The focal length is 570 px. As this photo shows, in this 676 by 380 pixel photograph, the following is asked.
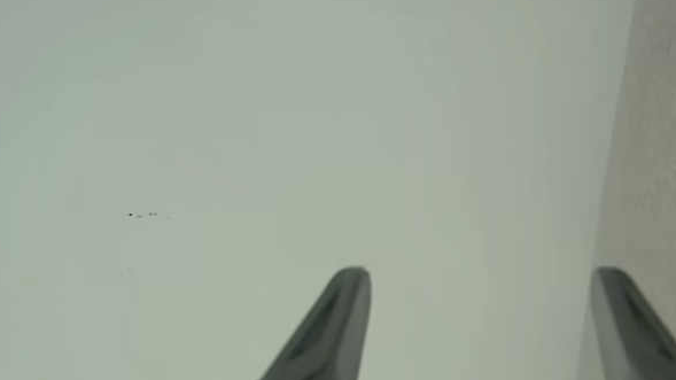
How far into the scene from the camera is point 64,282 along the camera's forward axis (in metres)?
0.820

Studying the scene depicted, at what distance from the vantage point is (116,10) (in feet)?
2.056

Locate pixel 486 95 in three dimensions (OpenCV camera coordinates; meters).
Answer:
(0.155, -0.101, 0.587)

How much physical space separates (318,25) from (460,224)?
27.0cm

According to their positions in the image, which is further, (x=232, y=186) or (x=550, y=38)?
(x=232, y=186)

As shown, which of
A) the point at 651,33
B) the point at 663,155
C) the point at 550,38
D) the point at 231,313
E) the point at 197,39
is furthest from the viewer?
the point at 231,313

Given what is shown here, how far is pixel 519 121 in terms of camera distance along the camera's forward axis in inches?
23.36

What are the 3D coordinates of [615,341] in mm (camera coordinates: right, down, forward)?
(42, 23, 78)

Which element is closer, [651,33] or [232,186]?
[651,33]

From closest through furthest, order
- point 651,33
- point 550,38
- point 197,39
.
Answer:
point 651,33
point 550,38
point 197,39

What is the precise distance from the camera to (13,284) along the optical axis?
0.836 metres

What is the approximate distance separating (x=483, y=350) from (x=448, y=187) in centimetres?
27.3

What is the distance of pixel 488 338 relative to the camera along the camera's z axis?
2.478 feet

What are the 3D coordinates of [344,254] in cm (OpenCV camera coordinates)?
(0.9, 8.0, 72.2)

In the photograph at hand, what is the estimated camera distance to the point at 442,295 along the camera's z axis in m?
0.730

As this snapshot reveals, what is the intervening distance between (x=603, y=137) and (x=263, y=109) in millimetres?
371

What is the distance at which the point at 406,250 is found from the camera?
0.704 metres

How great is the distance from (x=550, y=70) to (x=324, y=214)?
311mm

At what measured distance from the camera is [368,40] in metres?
0.586

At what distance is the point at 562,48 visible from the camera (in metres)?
0.548

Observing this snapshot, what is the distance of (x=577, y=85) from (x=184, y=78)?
1.346 feet

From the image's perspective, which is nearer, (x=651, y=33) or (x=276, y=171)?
(x=651, y=33)

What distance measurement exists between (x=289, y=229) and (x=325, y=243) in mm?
46
